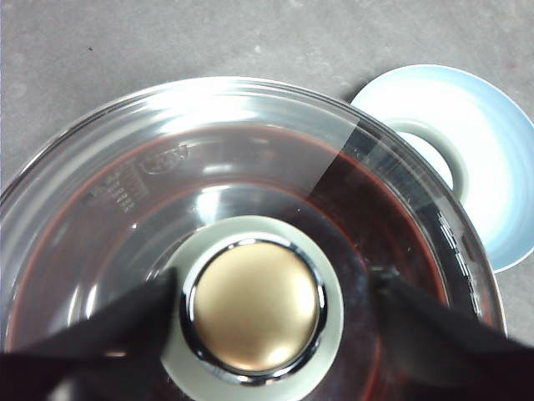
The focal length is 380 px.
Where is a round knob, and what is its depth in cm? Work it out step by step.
Position in the image: (256, 296)
Edge pixels: (256, 242), (256, 371)
Apparent size = 371 - 242 = 129 px
Physical size ≈ 3.8 cm
Distance = focal length * physical size / apparent size = 380 * 3.8 / 129 = 11.2 cm
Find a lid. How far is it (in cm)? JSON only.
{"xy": [186, 175], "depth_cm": 20.9}
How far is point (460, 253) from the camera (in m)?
0.192
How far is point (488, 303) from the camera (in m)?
0.185
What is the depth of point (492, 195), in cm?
35.4
